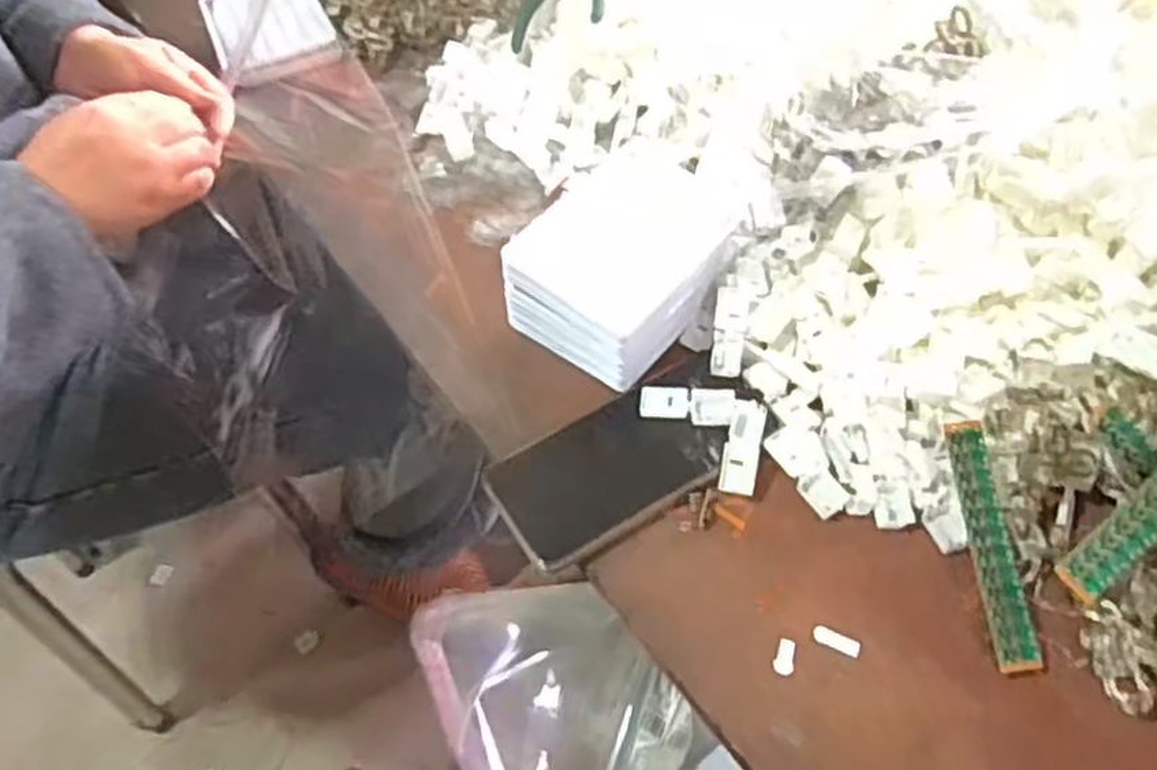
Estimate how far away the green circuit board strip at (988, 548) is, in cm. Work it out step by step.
Opposite edges: (960, 422), (1023, 675)
True size ≈ 13.4 cm
Apparent size = sqrt((1023 - 960)^2 + (675 - 422)^2) = 261 px
Focal length ≈ 920 px
Distance from the camera = focal length * true size / apparent size = 920 * 13.4 / 261 = 47.2 cm
